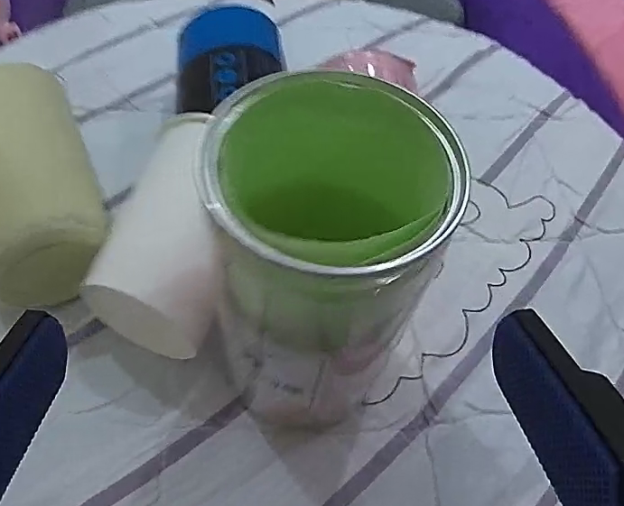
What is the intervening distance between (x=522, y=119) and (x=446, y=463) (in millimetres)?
233

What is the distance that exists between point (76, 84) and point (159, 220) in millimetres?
184

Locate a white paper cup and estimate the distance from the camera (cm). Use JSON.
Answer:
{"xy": [162, 253], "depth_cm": 20.5}

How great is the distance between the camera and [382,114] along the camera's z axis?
15.3 cm

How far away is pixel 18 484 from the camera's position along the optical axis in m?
0.192

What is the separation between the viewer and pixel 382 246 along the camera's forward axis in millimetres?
126

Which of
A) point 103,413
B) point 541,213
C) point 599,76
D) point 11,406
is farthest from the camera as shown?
point 599,76

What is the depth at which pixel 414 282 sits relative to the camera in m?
0.138

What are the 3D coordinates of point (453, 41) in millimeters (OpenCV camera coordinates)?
(110, -157, 393)

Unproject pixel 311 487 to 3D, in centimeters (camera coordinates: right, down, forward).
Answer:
(0.1, 9.4, 20.9)

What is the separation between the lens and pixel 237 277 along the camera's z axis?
141 millimetres

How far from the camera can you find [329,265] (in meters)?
0.122

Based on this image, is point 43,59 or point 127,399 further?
point 43,59

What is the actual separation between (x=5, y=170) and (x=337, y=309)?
16.2 centimetres

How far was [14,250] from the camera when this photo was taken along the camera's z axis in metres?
0.202

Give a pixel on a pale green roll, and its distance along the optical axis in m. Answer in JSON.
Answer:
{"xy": [17, 180], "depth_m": 0.209}

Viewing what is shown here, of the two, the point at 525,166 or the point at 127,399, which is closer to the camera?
the point at 127,399

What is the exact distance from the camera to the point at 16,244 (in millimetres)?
202

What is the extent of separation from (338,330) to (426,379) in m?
0.109

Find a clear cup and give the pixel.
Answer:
[328,243]
